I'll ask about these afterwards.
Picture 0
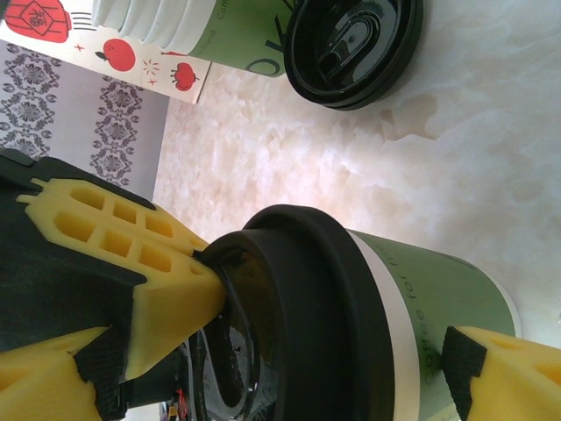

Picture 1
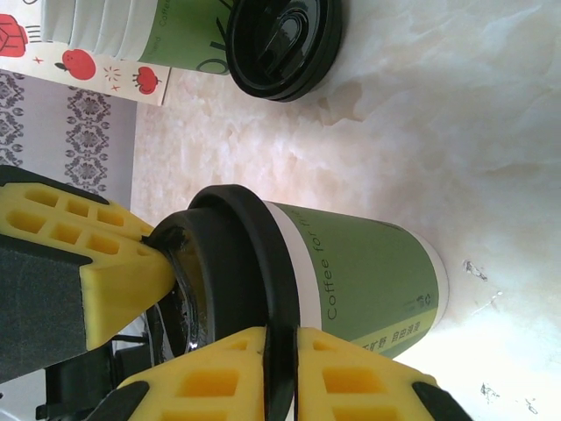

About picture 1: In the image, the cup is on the left.
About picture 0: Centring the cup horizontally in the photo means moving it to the left.
